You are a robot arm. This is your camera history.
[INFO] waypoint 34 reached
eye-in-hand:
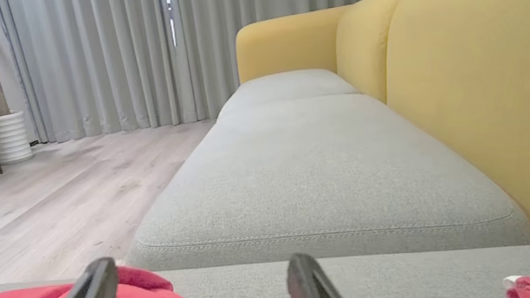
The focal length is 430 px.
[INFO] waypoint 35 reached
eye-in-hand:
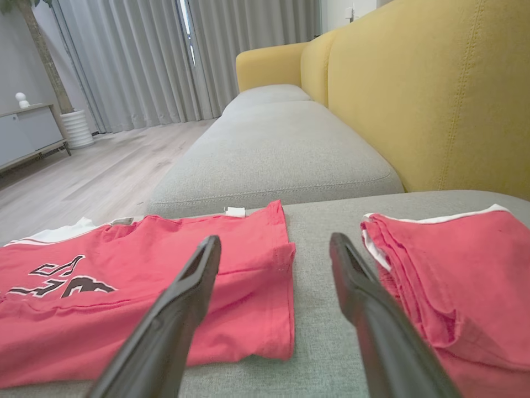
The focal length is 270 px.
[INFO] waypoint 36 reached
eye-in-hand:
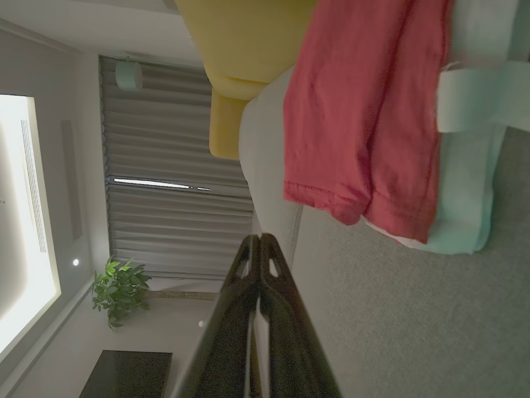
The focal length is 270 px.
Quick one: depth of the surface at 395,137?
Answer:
0.14 meters.
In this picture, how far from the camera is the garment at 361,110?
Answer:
0.15 meters.
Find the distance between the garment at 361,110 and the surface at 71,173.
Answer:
3.97 meters.
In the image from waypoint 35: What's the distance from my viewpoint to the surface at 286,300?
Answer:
0.20 meters.
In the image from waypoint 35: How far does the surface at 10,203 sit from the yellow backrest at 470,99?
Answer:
2.29 meters.
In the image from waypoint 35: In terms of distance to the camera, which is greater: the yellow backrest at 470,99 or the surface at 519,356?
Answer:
The yellow backrest at 470,99.
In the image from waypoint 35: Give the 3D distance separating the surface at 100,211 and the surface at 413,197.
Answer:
1.46 meters.
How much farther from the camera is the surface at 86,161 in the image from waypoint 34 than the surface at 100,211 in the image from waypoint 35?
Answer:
1.39 meters.
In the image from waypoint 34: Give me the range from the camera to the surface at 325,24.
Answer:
2.70 meters.
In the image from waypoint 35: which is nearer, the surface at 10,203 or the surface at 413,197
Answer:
The surface at 413,197.
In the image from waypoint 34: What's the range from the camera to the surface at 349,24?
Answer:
2.20 meters.
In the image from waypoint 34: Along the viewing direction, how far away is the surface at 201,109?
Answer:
3.76 meters.
